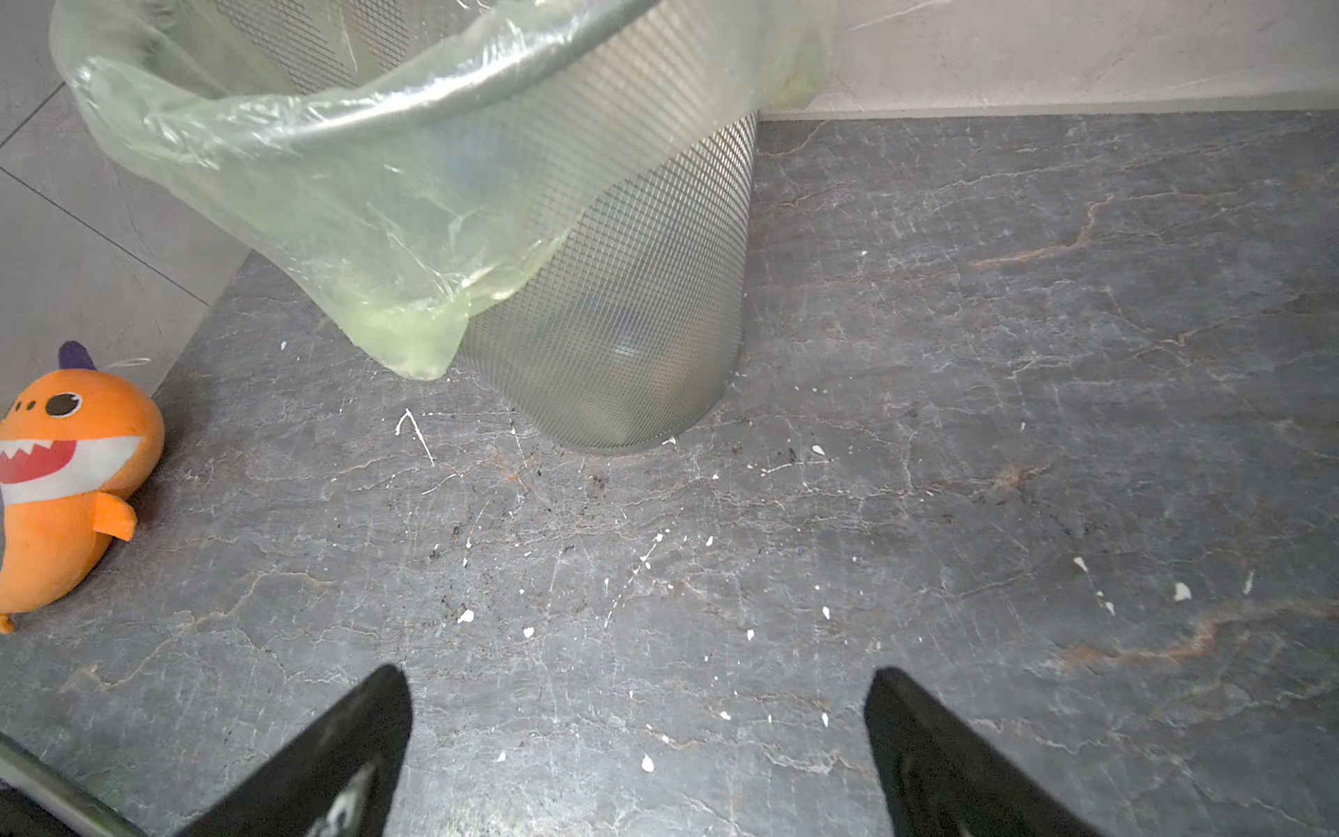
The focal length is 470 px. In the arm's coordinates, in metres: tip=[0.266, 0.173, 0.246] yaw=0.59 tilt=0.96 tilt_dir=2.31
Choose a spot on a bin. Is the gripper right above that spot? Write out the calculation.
Bin: pixel (637, 290)
Where the gripper would land: (722, 682)
Error right in the image ≈ -0.018 m
Error up in the image ≈ 0.149 m
Image right, in the arm's axes = (cos(yaw), sin(yaw)) = (cos(0.59), sin(0.59)) = (0.831, 0.556)
Image up, in the arm's axes = (-sin(yaw), cos(yaw)) = (-0.556, 0.831)
Move = error right × image right + error up × image up = -0.018 × (0.831, 0.556) + 0.149 × (-0.556, 0.831) = (-0.098, 0.114) m
Target = tip + move = (0.266, 0.173) + (-0.098, 0.114) = (0.168, 0.287) m
Distance to move = √((-0.098)² + 0.114²) = 0.150 m
Lined up (within 0.02 m)? 0.150 ≥ 0.02, so no
